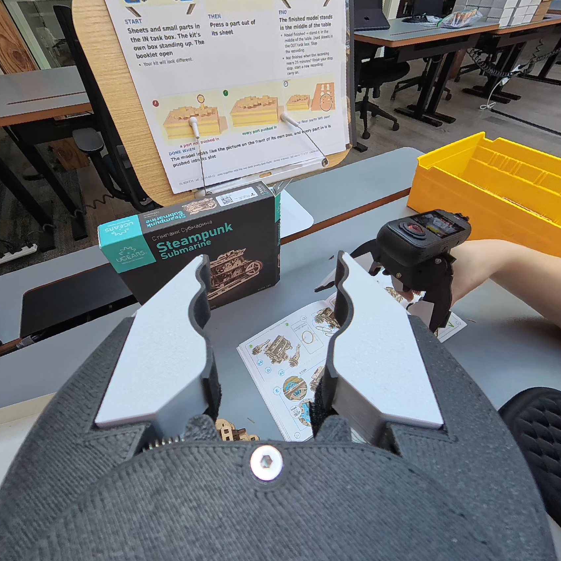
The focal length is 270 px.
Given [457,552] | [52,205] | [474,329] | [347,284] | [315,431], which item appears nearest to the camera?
[457,552]

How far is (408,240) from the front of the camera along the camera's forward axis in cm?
23.0

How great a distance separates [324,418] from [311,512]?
0.29m

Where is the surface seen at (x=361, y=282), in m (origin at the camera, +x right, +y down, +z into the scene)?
(0.032, 0.001, 0.107)

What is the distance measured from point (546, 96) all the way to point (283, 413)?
4948 millimetres

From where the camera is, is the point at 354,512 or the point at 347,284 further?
the point at 347,284

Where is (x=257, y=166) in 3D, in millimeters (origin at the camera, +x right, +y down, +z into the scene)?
(-33, -165, 383)

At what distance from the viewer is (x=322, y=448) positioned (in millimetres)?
53

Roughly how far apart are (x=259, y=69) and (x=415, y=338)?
0.39m

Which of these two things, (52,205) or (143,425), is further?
(52,205)

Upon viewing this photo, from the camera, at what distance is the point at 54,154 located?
7.370 feet

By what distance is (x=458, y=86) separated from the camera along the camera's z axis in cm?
354.0

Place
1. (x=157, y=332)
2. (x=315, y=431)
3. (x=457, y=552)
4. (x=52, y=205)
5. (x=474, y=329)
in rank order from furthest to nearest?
(x=52, y=205), (x=474, y=329), (x=315, y=431), (x=157, y=332), (x=457, y=552)

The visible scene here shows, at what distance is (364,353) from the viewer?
0.08 metres

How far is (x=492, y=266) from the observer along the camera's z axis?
12.23 inches

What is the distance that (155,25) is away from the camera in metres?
0.28

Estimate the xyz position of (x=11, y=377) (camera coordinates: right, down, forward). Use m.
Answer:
(-0.353, 0.127, 0.341)

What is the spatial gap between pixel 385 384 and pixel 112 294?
1.530 feet

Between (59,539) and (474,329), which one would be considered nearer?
(59,539)

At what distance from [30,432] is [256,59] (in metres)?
0.41

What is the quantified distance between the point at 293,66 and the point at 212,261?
0.929 ft

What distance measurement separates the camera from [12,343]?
1.211ft

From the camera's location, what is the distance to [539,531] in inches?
1.82
